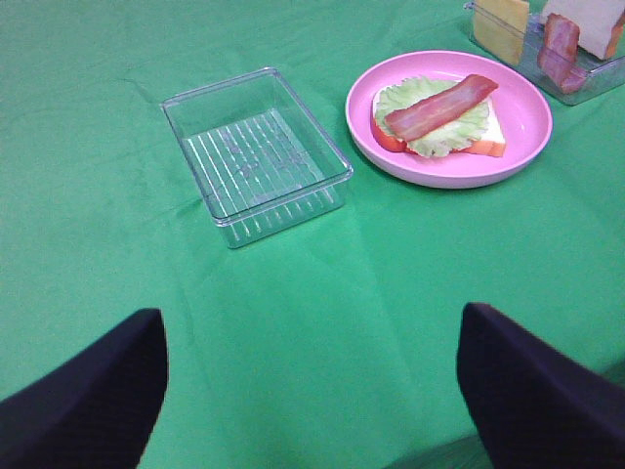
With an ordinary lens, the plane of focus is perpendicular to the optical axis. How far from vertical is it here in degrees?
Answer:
53 degrees
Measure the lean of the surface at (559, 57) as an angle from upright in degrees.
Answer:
12 degrees
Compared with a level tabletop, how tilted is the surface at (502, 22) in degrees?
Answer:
87 degrees
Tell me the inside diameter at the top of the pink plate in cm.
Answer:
19.9 cm
